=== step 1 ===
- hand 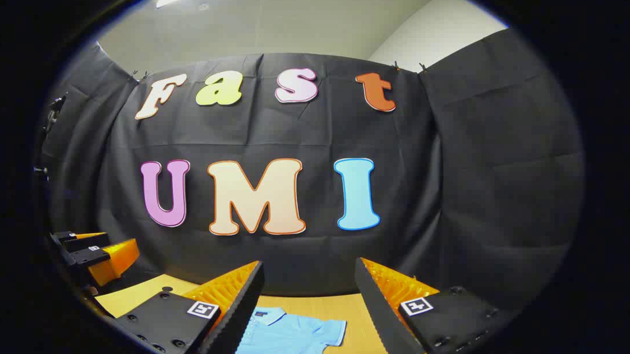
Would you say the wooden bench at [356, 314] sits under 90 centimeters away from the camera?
yes
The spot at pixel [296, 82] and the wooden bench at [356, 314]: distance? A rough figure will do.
approximately 112 centimeters
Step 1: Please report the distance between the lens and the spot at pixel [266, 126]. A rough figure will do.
approximately 70 centimeters
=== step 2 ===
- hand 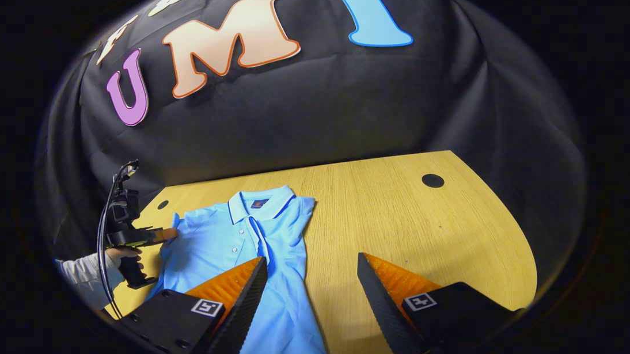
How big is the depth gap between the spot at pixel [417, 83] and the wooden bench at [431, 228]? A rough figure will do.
approximately 10 centimeters
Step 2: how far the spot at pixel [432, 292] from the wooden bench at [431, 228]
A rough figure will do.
approximately 24 centimeters
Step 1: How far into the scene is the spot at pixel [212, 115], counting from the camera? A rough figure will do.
approximately 65 centimeters
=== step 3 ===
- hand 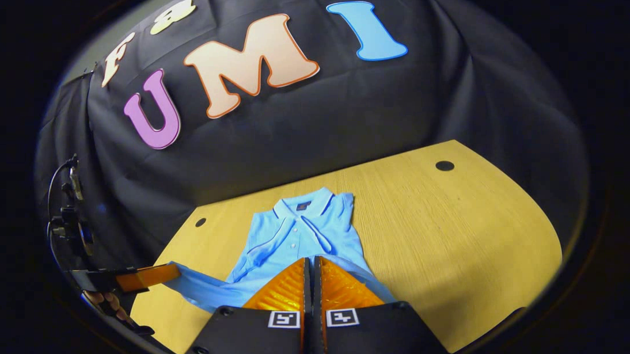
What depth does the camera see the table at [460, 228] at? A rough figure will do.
approximately 25 centimeters
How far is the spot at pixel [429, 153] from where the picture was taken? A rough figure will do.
approximately 50 centimeters
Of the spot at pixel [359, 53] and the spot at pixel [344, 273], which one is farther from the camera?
the spot at pixel [359, 53]
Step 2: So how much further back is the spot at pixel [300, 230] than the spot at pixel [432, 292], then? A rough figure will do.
approximately 25 centimeters
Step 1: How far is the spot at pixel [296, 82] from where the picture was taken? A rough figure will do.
approximately 77 centimeters
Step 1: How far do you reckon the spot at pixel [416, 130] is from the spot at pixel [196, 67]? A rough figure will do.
approximately 125 centimeters
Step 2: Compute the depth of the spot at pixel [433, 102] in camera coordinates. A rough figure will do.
approximately 40 centimeters
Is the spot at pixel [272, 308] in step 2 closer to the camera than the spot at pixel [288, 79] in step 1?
yes
